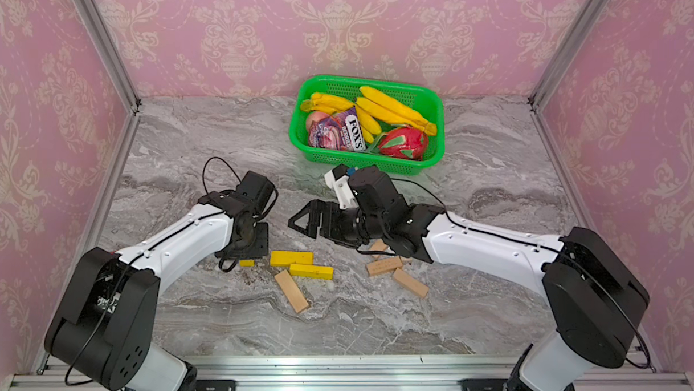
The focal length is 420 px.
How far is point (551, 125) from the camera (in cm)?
122.0
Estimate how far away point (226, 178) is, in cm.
106.3
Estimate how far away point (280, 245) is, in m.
0.953
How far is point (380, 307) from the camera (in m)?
0.862
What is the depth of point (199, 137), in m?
1.146
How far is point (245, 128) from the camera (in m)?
1.174
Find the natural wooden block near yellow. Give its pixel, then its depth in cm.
(298, 303), 85.7 cm
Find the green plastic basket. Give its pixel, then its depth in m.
(375, 124), 1.098 m
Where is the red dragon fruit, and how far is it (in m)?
(404, 142), 1.018 m
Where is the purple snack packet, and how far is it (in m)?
(343, 130), 1.062 m
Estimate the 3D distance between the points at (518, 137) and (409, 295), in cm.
55.8
